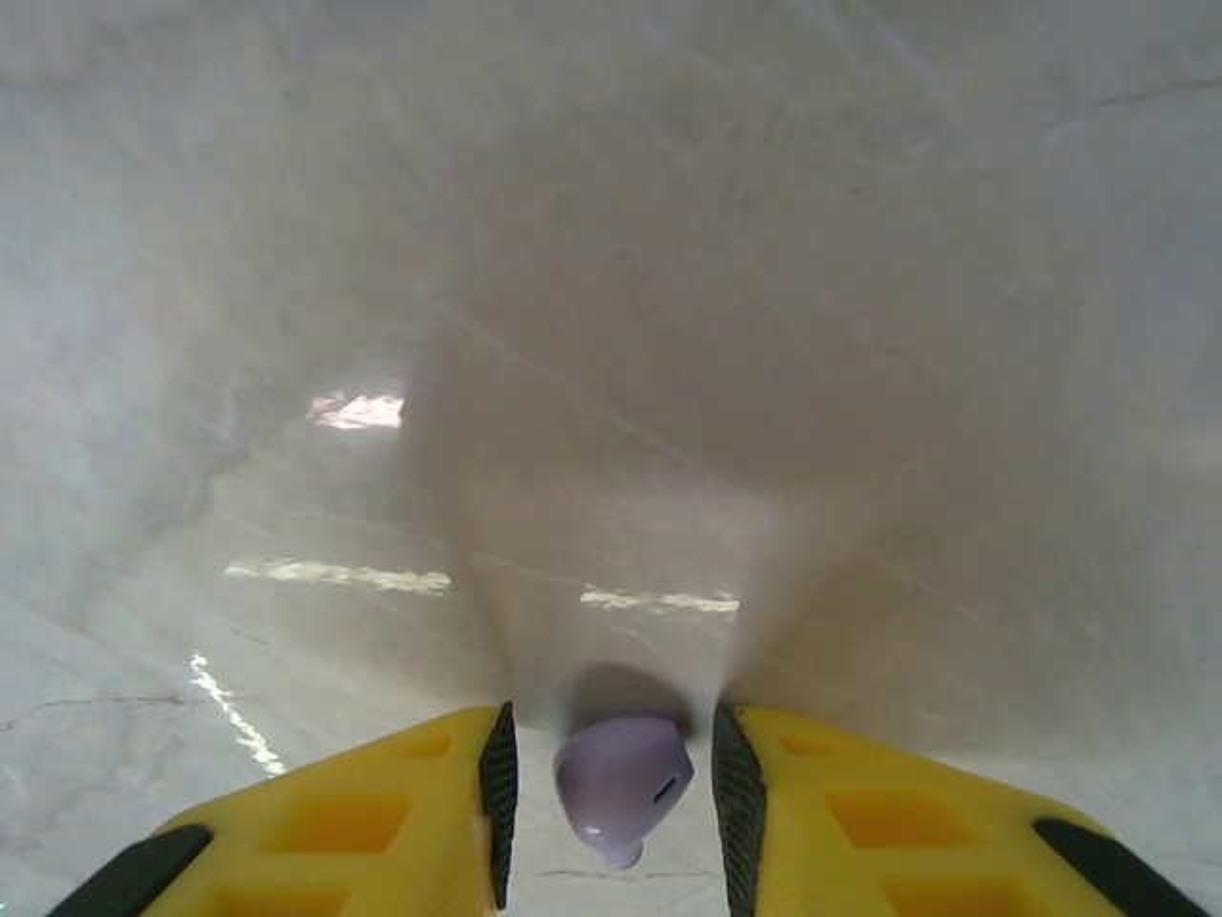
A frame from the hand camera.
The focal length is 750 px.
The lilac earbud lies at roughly 8.6 centimeters from the camera.
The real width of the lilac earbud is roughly 1.4 centimeters.
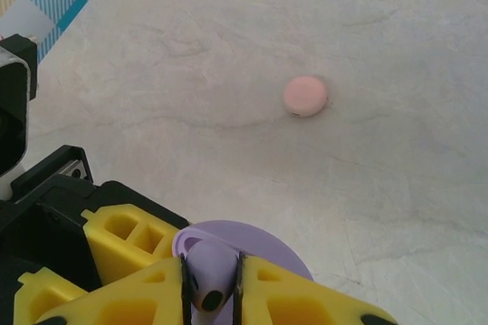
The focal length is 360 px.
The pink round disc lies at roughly 40.1 centimeters from the camera.
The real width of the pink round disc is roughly 4.8 centimeters.
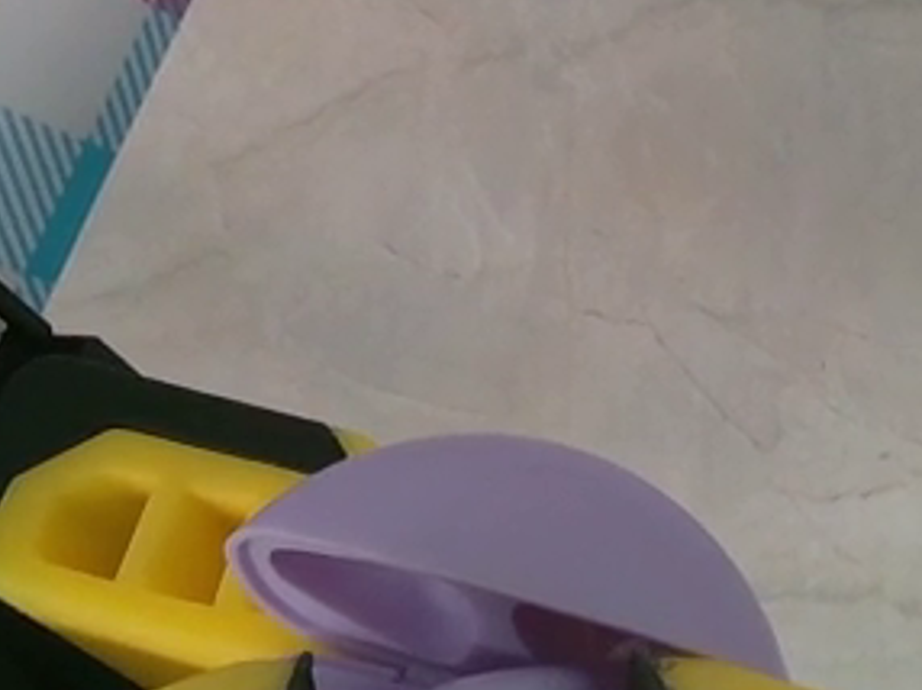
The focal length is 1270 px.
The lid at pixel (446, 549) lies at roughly 9.5 centimeters from the camera.
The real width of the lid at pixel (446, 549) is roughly 1.8 centimeters.
